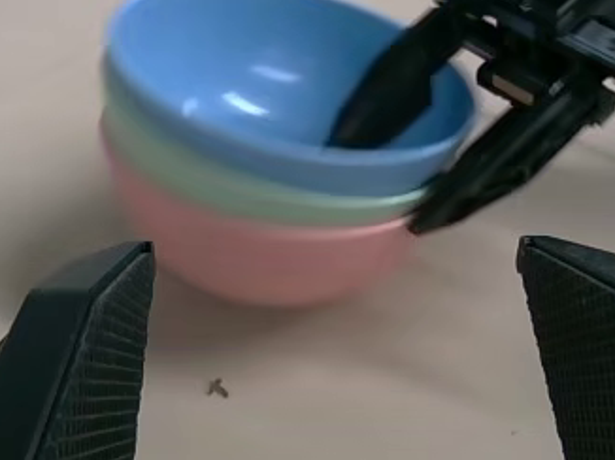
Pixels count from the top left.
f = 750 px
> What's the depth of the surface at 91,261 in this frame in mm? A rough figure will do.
91 mm.
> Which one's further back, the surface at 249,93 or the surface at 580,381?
The surface at 249,93.
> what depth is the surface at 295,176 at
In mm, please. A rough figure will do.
212 mm.
